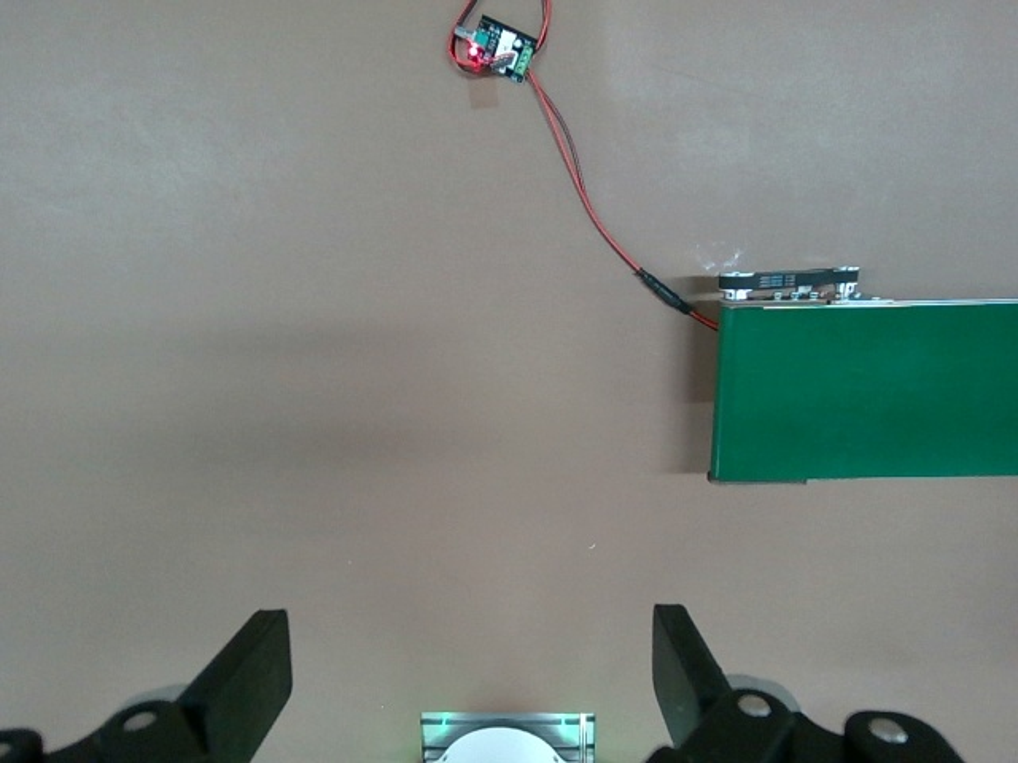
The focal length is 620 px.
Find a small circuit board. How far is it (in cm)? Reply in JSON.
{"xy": [500, 48], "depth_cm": 49.1}
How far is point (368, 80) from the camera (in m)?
0.511
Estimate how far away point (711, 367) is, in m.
0.571
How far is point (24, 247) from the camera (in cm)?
55.6
